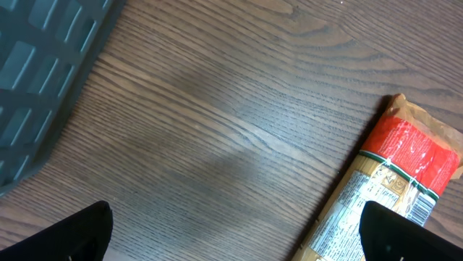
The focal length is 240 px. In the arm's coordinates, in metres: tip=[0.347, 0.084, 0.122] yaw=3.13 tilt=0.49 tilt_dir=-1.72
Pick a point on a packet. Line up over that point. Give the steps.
Packet: at (407, 162)
Spot straight below the gripper: (221, 169)
Gap right in the picture ≈ 0.162 m
Gap up in the picture ≈ 0.011 m
Picture right, in the arm's axes = (cos(yaw), sin(yaw)) = (cos(3.13), sin(3.13)) = (-1.000, 0.012)
Picture up, in the arm's axes = (-sin(yaw), cos(yaw)) = (-0.012, -1.000)
Move = gap right * picture right + gap up * picture up = 0.162 * (-1.000, 0.012) + 0.011 * (-0.012, -1.000) = (-0.162, -0.009) m
New position = tip + move = (0.347, 0.084) + (-0.162, -0.009) = (0.185, 0.075) m
Length of the move = sqrt((-0.162)^2 + (-0.009)^2) = 0.162 m
Lined up to begin with (within 0.02 m)? 0.162 >= 0.02, so no
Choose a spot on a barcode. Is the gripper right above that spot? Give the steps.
Barcode: at (418, 214)
Spot straight below the gripper: (221, 169)
Gap right in the picture ≈ 0.174 m
Gap up in the picture ≈ -0.035 m
Picture right, in the arm's axes = (cos(yaw), sin(yaw)) = (cos(3.13), sin(3.13)) = (-1.000, 0.012)
Picture up, in the arm's axes = (-sin(yaw), cos(yaw)) = (-0.012, -1.000)
Move = gap right * picture right + gap up * picture up = 0.174 * (-1.000, 0.012) + (-0.035) * (-0.012, -1.000) = (-0.174, 0.037) m
New position = tip + move = (0.347, 0.084) + (-0.174, 0.037) = (0.173, 0.121) m
Length of the move = sqrt((-0.174)^2 + 0.037^2) = 0.178 m
Lined up (within 0.02 m)? 0.178 >= 0.02, so no
